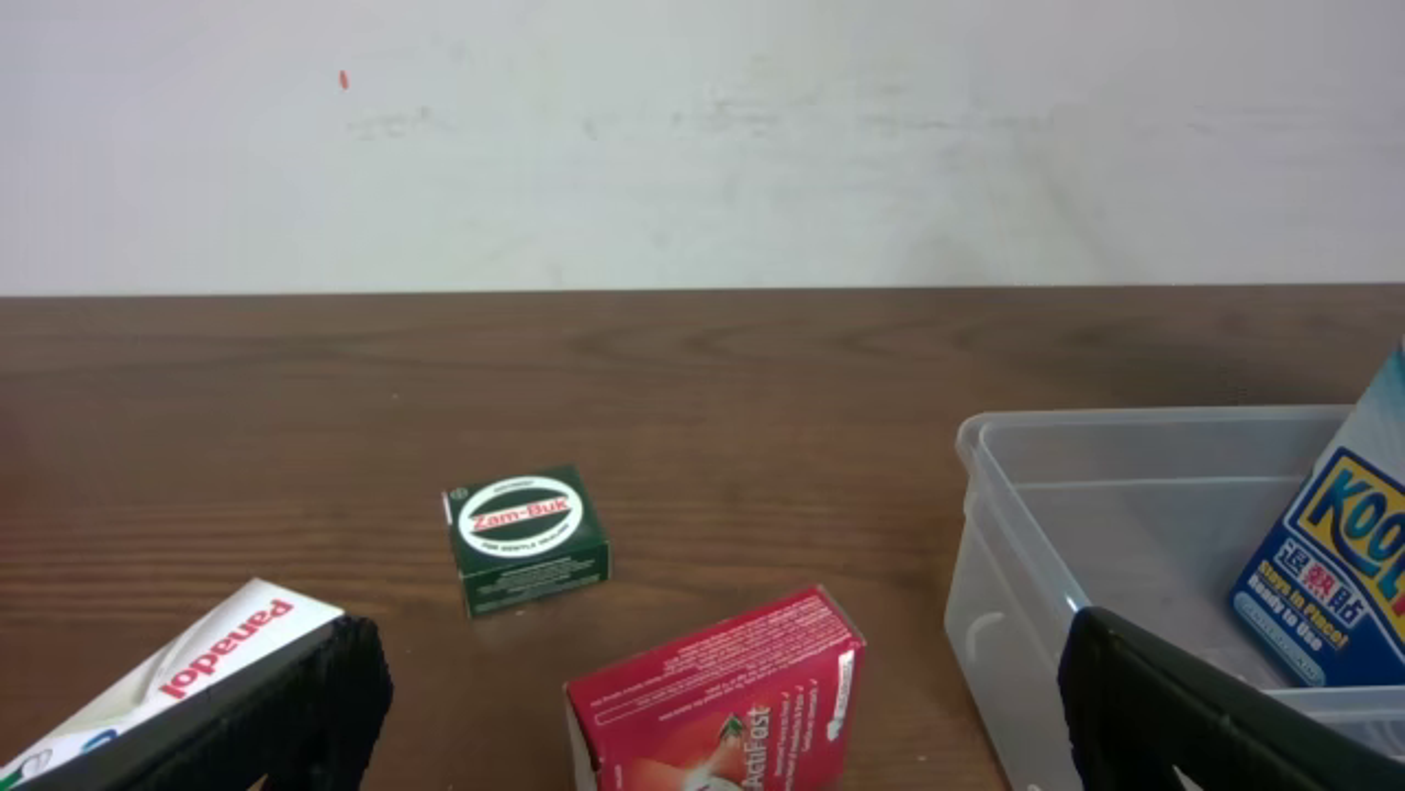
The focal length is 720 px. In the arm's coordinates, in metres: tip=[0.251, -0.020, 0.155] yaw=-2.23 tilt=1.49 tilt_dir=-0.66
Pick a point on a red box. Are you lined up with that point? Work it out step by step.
Red box: pixel (718, 712)
Where the gripper would land, going straight down: below the image
Gap right in the image ~ 0.008 m
Gap up in the image ~ 0.060 m
Image right, in the arm's axes = (cos(yaw), sin(yaw)) = (cos(-2.23), sin(-2.23)) = (-0.612, -0.790)
Image up, in the arm's axes = (-sin(yaw), cos(yaw)) = (0.790, -0.612)
Move = gap right * image right + gap up * image up = 0.008 * (-0.612, -0.790) + 0.060 * (0.790, -0.612) = (0.043, -0.043) m
Target = tip + move = (0.251, -0.020) + (0.043, -0.043) = (0.294, -0.063) m
Length of the move = sqrt(0.043**2 + (-0.043)**2) = 0.061 m
Lined up (within 0.02 m)? 0.061 >= 0.02, so no
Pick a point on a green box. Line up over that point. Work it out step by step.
Green box: pixel (530, 541)
Where the gripper would land, going straight down: below the image
Gap right in the image ~ -0.072 m
Gap up in the image ~ 0.172 m
Image right, in the arm's axes = (cos(yaw), sin(yaw)) = (cos(-2.23), sin(-2.23)) = (-0.612, -0.790)
Image up, in the arm's axes = (-sin(yaw), cos(yaw)) = (0.790, -0.612)
Move = gap right * image right + gap up * image up = -0.072 * (-0.612, -0.790) + 0.172 * (0.790, -0.612) = (0.180, -0.048) m
Target = tip + move = (0.251, -0.020) + (0.180, -0.048) = (0.431, -0.068) m
Length of the move = sqrt(0.180**2 + (-0.048)**2) = 0.186 m
Lined up already (within 0.02 m)? 0.186 >= 0.02, so no
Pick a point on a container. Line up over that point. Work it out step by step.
Container: pixel (1129, 497)
Where the gripper would land, going straight down: below the image
Gap right in the image ~ 0.177 m
Gap up in the image ~ 0.162 m
Image right, in the arm's axes = (cos(yaw), sin(yaw)) = (cos(-2.23), sin(-2.23)) = (-0.612, -0.790)
Image up, in the arm's axes = (-sin(yaw), cos(yaw)) = (0.790, -0.612)
Move = gap right * image right + gap up * image up = 0.177 * (-0.612, -0.790) + 0.162 * (0.790, -0.612) = (0.020, -0.239) m
Target = tip + move = (0.251, -0.020) + (0.020, -0.239) = (0.271, -0.259) m
Length of the move = sqrt(0.020**2 + (-0.239)**2) = 0.240 m
Lined up already (within 0.02 m)? 0.240 >= 0.02, so no
